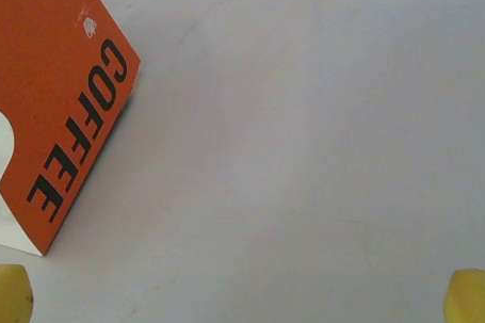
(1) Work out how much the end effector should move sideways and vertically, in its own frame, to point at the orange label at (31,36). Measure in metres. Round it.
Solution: 0.09 metres left / 0.03 metres up.
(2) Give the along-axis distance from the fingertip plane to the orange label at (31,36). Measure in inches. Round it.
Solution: About 4 inches.
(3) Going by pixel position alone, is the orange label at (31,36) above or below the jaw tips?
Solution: Above.
